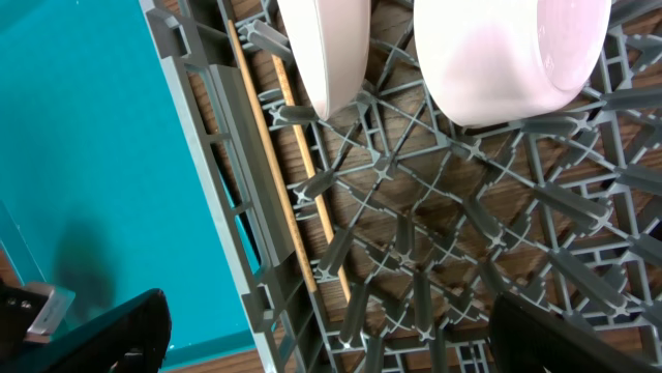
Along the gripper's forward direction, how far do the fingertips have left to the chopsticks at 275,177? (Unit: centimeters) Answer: 19.2 cm
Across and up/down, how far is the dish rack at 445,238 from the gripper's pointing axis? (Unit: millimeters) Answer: Right 96 mm and down 84 mm
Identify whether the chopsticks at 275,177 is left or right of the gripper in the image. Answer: Left
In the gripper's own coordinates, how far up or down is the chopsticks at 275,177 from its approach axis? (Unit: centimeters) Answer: Down 4.3 cm
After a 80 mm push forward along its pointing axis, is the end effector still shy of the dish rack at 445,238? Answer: Yes
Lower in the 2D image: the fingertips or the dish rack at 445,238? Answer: The fingertips
